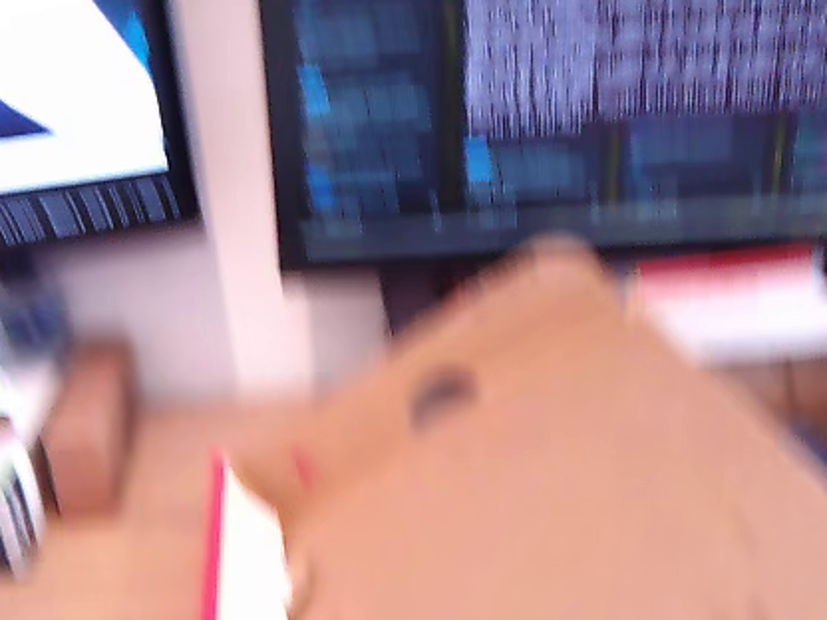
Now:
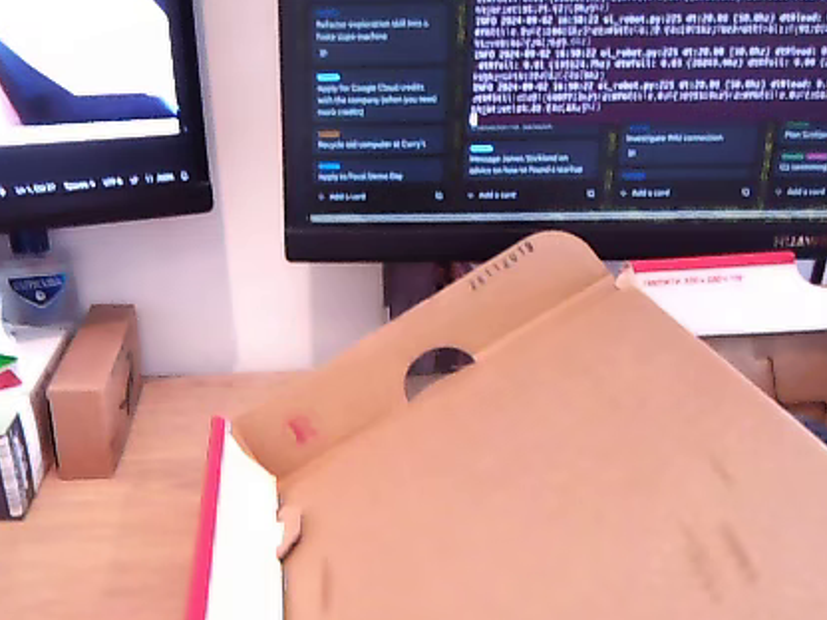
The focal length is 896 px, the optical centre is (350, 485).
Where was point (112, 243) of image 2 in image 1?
[101, 273]
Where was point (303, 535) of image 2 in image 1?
[311, 592]
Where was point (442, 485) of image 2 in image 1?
[452, 539]
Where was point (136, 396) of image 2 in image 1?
[134, 432]
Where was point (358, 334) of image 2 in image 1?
[361, 355]
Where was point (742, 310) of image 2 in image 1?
[758, 325]
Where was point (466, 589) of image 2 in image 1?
out of view
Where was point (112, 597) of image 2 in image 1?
out of view
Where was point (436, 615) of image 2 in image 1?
out of view
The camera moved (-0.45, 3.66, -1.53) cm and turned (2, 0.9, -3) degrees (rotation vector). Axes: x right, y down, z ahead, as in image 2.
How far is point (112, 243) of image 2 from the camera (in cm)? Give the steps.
Same point in image 1: (101, 273)
Lens distortion: small
Without the rotation = (101, 273) rotated by (-2, -0.9, 3) degrees = (98, 292)
Disparity in y = 292 - 243 = 49 px
Pixels from centre = 292 - 485 = -193 px
Depth = (focal length × move down - pixels from centre × move ahead) / disparity = (896 × 3.66 - (-193) × (-1.53)) / 49 = (3279.36 - 295.29) / 49 = 2984.07 / 49 = 60.9 cm
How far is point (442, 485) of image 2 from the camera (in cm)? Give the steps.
Same point in image 1: (452, 539)
Lens distortion: small
Without the rotation = (452, 539) rotated by (-2, -0.9, 3) degrees = (434, 575)
Disparity in y = 575 - 485 = 90 px
Pixels from centre = 575 - 485 = 90 px
Depth = (focal length × move down - pixels from centre × move ahead) / disparity = (896 × 3.66 - 90 × (-1.53)) / 90 = (3279.36 - (-137.7)) / 90 = 3417.06 / 90 = 38.0 cm
